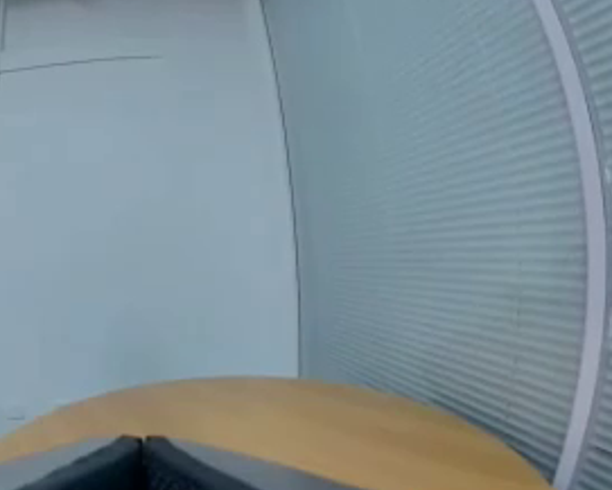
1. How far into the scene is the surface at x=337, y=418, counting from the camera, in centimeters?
74.8 centimeters.
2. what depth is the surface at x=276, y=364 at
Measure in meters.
1.604 meters.
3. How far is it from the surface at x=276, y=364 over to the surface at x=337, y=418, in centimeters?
89.9 centimeters.
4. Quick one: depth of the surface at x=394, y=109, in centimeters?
95.4 centimeters.
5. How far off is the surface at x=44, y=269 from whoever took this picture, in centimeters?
123.9 centimeters.
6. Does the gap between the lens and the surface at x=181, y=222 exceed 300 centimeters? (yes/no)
No.
